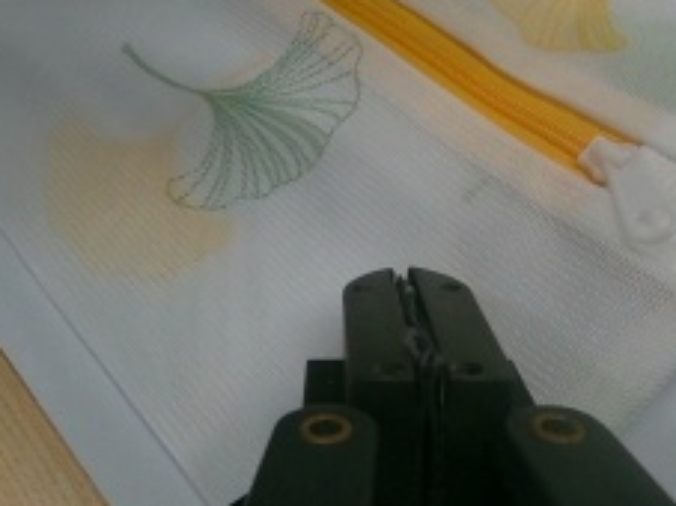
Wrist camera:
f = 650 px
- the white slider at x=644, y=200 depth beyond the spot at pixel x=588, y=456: 50mm
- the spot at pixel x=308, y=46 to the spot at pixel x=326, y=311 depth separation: 30mm
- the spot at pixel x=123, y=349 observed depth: 122mm
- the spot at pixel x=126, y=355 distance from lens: 121mm
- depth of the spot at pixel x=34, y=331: 128mm
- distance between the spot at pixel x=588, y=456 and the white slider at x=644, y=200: 64mm
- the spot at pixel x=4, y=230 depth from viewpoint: 141mm
